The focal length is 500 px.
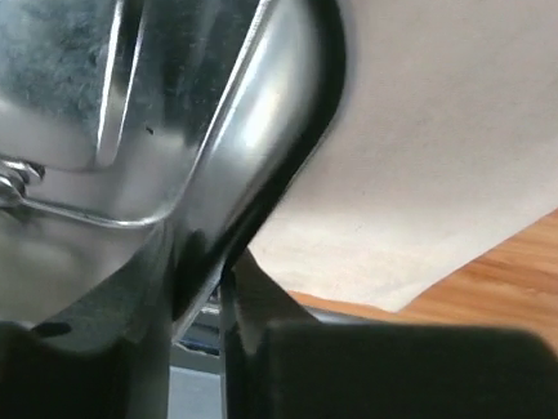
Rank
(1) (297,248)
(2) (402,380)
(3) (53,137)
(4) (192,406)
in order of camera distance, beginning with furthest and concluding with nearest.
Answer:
1. (4) (192,406)
2. (1) (297,248)
3. (3) (53,137)
4. (2) (402,380)

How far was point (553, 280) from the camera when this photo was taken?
0.206 m

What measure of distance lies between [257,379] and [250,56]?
8.3cm

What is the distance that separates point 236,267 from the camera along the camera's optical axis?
0.109 metres

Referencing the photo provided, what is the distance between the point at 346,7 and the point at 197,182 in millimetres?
65

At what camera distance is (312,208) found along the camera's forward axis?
165mm

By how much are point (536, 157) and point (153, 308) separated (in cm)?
10.9

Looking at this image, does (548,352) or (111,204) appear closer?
(548,352)

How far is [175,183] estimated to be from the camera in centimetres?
14.7

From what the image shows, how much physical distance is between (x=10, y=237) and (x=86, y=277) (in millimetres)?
29

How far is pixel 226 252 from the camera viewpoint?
0.119 meters

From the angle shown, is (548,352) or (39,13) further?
(39,13)

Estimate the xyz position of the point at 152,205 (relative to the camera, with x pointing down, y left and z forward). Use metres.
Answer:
(-0.001, 0.040, 0.157)

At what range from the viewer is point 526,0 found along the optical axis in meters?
0.101

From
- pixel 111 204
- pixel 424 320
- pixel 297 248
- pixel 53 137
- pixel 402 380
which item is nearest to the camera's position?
pixel 402 380

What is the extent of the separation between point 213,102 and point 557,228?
123 millimetres

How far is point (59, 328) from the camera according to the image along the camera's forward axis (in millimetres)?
73

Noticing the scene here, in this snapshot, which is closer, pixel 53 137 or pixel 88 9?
pixel 88 9

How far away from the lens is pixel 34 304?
5.65 inches

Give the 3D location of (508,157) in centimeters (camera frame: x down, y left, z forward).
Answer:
(-1.4, -6.1, 14.1)

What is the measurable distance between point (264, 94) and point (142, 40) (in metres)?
0.031

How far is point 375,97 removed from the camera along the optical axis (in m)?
0.123

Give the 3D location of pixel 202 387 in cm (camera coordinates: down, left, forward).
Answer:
(12.9, 5.6, 37.0)
